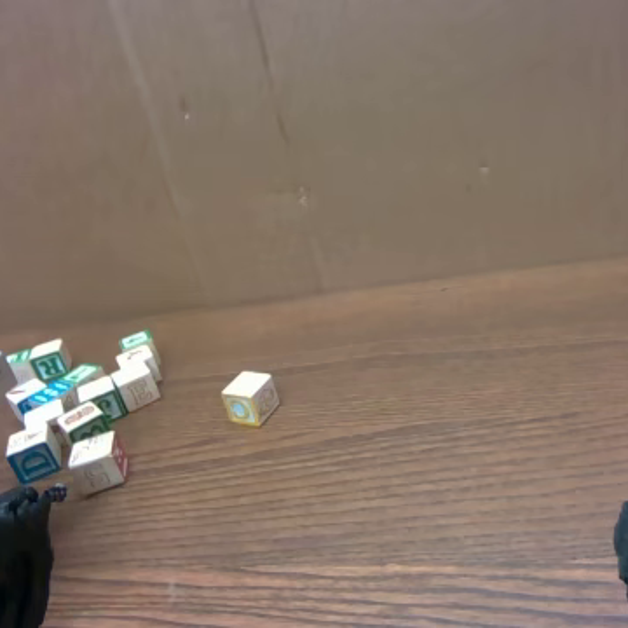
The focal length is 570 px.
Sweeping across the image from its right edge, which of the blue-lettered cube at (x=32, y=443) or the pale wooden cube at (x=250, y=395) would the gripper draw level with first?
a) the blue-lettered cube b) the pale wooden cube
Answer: b
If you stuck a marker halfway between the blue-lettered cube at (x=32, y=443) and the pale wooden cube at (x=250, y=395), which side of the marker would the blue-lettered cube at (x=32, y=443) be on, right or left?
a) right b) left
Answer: b
